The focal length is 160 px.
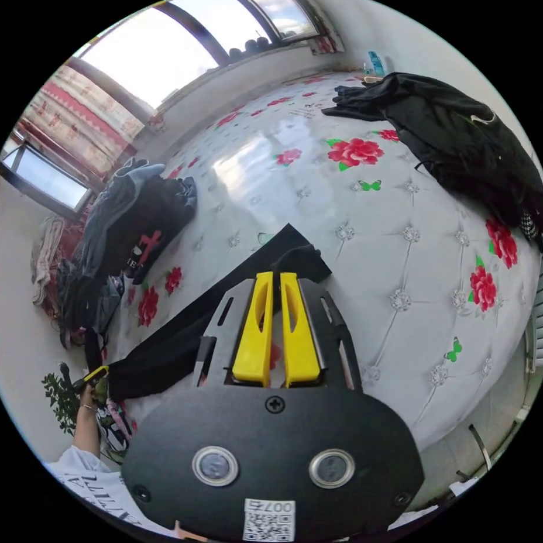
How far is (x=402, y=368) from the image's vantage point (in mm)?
189

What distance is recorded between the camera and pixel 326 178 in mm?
378

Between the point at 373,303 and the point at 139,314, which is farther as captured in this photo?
the point at 139,314

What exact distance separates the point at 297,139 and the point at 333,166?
0.789 ft

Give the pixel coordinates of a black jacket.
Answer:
[467, 143]

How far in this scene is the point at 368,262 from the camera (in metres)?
0.273

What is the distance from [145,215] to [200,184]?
0.995ft

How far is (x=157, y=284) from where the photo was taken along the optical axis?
52.5 cm

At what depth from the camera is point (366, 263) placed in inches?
10.77

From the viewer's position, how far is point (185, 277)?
461 millimetres

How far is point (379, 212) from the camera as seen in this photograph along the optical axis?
0.293 metres

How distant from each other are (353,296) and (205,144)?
1.242 metres

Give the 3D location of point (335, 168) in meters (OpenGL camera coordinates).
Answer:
(0.175, 0.280, -0.378)

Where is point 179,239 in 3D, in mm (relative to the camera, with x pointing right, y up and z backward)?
(-343, 121, -550)

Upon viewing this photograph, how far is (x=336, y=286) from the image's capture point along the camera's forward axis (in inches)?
11.13

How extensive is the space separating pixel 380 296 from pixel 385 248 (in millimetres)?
93

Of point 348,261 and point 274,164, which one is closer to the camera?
point 348,261

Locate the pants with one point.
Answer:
(189,310)

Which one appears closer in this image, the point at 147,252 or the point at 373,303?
the point at 373,303
